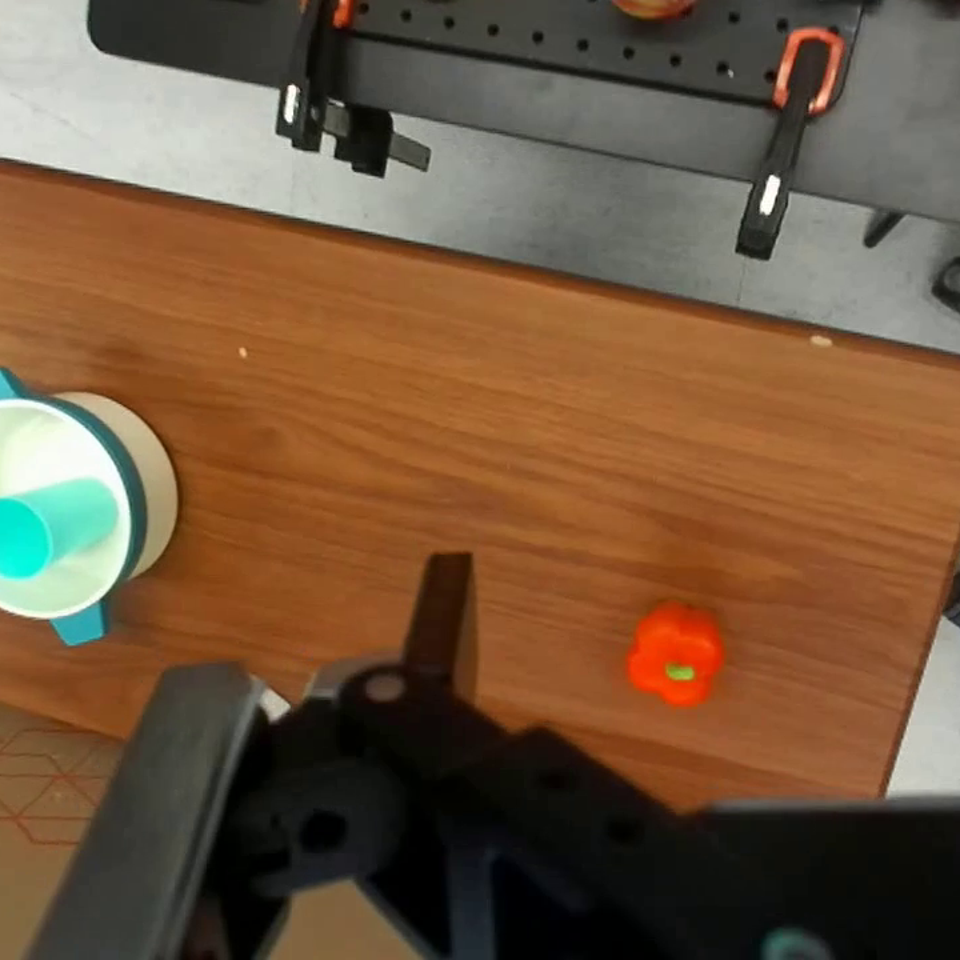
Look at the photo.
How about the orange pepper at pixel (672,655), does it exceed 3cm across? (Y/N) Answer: Y
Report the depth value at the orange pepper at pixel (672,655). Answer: 51cm from the camera.
